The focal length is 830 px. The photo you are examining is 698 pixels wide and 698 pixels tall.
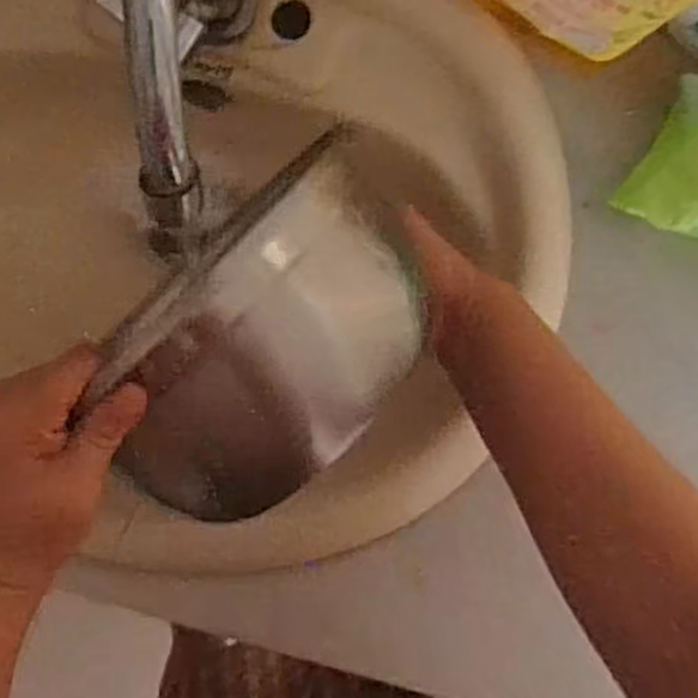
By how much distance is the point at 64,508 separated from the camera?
345mm

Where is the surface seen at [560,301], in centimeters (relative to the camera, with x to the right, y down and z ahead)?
(13.4, -3.5, 57.1)

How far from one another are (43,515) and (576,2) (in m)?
0.40

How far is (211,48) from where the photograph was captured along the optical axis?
0.53m

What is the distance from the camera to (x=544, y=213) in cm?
55.6

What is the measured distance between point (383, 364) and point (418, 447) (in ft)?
0.55

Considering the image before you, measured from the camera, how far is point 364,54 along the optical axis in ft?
1.77

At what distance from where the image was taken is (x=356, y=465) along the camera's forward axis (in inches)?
22.52

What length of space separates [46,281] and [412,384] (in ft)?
0.88

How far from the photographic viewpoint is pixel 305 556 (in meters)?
0.57

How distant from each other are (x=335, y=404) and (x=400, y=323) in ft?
0.16

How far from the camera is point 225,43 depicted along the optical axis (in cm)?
53.0

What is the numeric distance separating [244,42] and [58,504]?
33.5 cm

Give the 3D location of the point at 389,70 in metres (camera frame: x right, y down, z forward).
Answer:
(0.025, -0.186, 0.541)

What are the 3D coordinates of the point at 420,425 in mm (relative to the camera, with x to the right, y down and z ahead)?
(43, 47, 565)

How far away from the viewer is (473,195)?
1.827 feet

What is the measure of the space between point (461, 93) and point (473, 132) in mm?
26

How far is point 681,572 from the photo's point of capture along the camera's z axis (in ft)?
1.30
